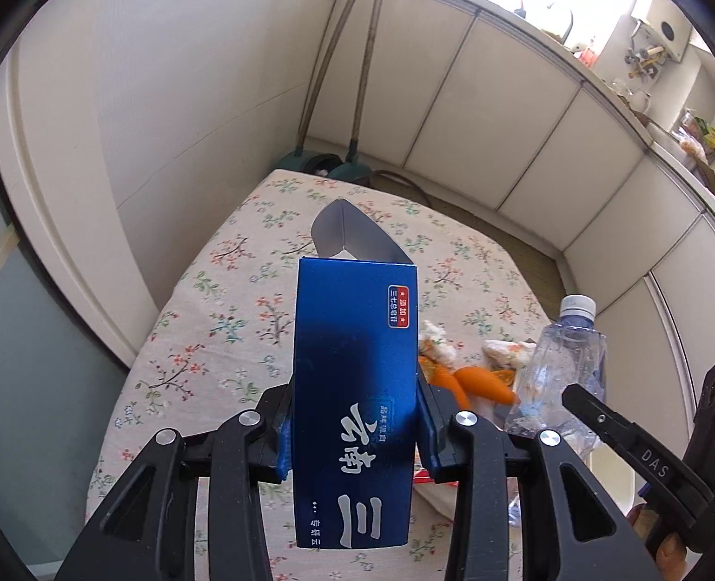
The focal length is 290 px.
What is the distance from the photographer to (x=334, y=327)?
0.09 m

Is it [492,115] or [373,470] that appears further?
[492,115]

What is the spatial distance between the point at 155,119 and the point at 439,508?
0.56 metres

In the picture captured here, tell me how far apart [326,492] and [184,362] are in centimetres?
22.2

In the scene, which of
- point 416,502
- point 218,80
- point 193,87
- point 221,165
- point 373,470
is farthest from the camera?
point 221,165

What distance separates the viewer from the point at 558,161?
0.76 metres

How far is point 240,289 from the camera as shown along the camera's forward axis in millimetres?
299

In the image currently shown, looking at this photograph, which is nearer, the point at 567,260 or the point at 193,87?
the point at 193,87

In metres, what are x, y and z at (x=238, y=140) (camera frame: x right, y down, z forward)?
(-0.259, -0.328, 0.523)

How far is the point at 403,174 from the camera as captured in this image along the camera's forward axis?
0.99 metres

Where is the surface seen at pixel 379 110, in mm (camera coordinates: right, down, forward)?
(71, -587, 802)

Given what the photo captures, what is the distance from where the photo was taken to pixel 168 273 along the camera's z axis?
0.46 metres

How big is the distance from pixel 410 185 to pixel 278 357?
927 mm

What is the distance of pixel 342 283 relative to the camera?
9.3 cm

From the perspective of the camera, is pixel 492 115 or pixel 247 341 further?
pixel 492 115

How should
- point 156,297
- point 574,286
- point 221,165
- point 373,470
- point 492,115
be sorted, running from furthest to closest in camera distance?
point 574,286
point 492,115
point 221,165
point 156,297
point 373,470

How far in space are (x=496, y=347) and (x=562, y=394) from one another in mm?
177

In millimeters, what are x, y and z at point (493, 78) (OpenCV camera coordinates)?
(412, -651, 623)

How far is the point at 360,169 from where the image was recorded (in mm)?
788

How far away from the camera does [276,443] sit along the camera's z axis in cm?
7.0

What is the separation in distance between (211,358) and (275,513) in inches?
6.15

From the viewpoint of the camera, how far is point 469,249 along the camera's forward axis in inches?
17.82

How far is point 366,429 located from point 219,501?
5.2cm
